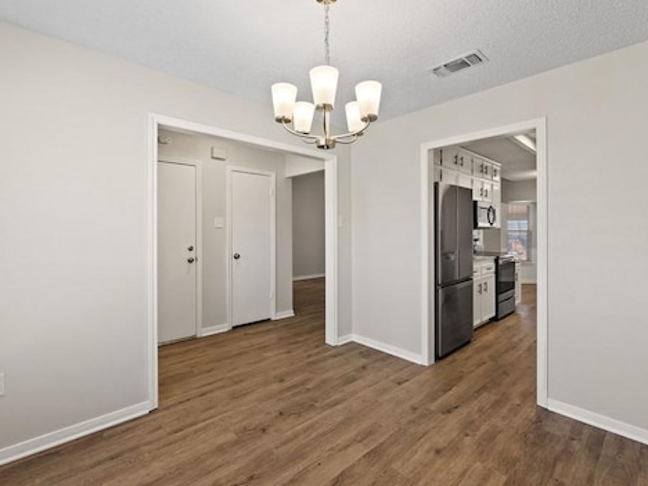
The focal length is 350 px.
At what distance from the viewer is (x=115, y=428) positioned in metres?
2.30

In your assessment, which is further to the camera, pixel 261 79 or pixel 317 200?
pixel 317 200

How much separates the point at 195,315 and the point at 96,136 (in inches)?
99.9

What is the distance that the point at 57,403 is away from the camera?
2114mm

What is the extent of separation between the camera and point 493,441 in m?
2.21

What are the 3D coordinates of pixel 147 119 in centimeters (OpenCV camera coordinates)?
(-128, -89, 247)

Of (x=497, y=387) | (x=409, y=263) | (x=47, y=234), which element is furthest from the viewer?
(x=409, y=263)

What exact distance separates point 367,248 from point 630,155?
2302 millimetres

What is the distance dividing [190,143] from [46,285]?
8.36ft

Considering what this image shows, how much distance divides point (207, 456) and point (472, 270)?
3.34m

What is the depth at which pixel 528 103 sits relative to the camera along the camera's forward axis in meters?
2.71

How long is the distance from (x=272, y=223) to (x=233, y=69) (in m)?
2.73

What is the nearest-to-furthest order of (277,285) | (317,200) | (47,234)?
1. (47,234)
2. (277,285)
3. (317,200)

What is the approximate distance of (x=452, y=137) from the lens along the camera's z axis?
10.4ft

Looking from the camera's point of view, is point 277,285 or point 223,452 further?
point 277,285

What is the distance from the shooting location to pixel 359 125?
2.11 meters

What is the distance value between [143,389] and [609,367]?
3.22 m

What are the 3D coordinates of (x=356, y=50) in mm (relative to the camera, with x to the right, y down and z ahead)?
(208, -1250, 2254)

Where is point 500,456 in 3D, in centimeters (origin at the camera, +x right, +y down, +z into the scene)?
(102, 124, 206)

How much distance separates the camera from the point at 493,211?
504 cm

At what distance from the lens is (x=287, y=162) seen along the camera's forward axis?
5.46 m

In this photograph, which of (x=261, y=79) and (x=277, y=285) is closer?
(x=261, y=79)

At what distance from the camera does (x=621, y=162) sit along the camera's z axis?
231 cm
